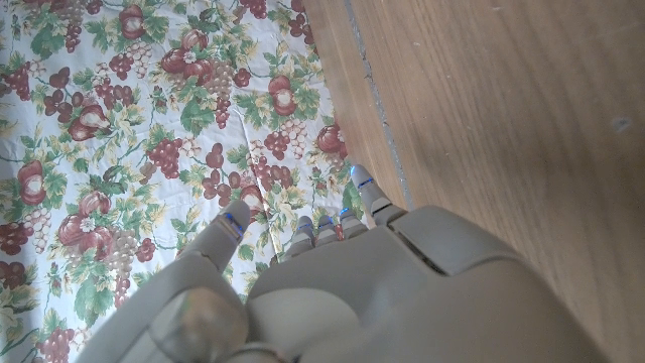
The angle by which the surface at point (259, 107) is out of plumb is 2°.
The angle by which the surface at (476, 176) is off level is 0°.
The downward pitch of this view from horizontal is 4°.
